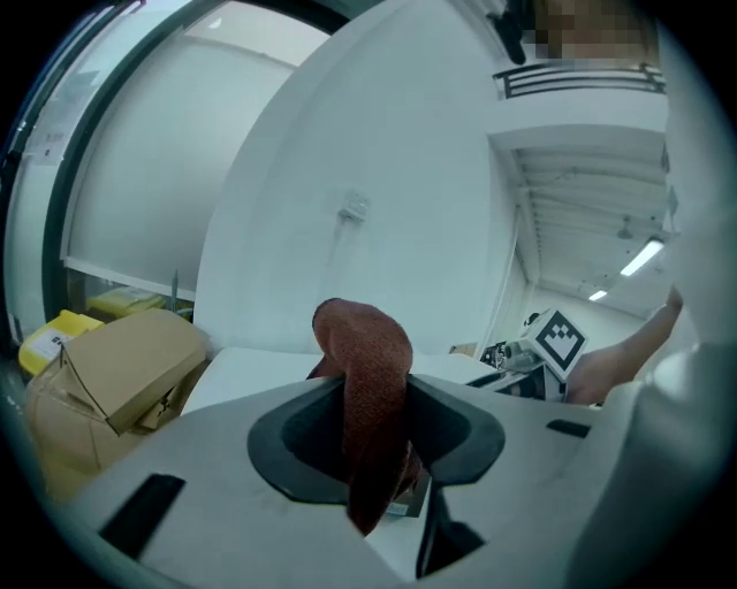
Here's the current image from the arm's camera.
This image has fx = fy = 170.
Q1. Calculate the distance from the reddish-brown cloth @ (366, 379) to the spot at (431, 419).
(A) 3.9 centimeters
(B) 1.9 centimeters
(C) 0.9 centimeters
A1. A

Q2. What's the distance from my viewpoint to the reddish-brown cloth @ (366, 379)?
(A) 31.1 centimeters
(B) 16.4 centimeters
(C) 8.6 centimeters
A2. C

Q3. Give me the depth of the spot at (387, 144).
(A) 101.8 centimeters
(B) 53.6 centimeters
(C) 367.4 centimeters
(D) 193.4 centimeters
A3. B

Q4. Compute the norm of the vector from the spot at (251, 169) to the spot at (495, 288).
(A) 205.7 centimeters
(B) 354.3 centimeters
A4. A

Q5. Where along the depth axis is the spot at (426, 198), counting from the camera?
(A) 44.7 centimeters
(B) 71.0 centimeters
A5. B

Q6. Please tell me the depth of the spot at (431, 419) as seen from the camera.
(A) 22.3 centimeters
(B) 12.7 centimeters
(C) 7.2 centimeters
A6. C

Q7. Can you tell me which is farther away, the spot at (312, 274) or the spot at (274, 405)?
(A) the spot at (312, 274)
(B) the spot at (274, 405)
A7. A

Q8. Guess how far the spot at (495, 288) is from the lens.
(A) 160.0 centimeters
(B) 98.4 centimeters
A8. A

